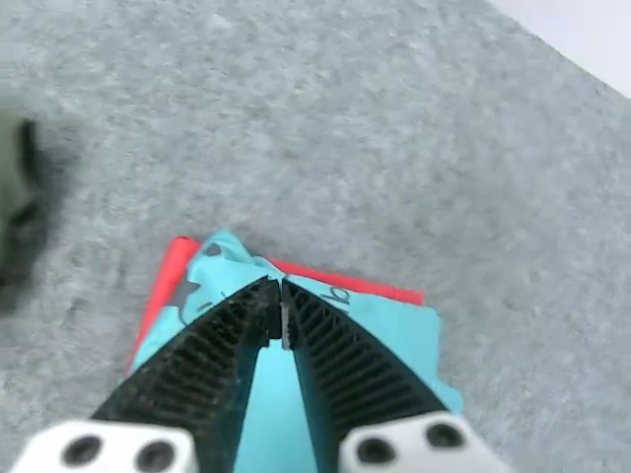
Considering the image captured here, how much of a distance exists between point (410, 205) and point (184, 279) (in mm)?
157

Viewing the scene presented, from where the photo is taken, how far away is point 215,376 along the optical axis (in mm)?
93

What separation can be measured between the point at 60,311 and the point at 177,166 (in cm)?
10.2

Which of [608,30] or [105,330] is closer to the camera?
[105,330]

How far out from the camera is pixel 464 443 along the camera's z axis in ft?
0.25

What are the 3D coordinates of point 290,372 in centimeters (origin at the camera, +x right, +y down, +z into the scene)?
(-1.0, 7.6, 23.8)

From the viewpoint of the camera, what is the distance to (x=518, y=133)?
13.04 inches

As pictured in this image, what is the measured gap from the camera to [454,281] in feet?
1.03

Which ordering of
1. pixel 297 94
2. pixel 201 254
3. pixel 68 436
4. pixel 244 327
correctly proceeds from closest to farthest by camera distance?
pixel 68 436 → pixel 244 327 → pixel 201 254 → pixel 297 94

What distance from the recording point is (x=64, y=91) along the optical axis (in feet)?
0.81

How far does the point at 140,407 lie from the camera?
85mm

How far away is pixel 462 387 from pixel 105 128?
28.5cm

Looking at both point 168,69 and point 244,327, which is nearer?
point 244,327

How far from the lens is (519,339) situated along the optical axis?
0.33 meters

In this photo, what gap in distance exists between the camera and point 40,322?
0.24 meters

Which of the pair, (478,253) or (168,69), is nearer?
(168,69)

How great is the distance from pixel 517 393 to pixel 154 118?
31.1 centimetres

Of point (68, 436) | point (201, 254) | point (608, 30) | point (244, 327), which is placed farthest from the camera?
point (608, 30)

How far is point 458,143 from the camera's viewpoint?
31.7cm

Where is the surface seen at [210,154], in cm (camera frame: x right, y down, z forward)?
(-5.9, -4.5, 26.8)

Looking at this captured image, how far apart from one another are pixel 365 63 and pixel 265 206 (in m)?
0.12

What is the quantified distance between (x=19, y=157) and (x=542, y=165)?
1.127 feet

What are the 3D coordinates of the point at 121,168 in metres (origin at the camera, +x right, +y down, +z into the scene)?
(-0.106, -0.034, 0.254)
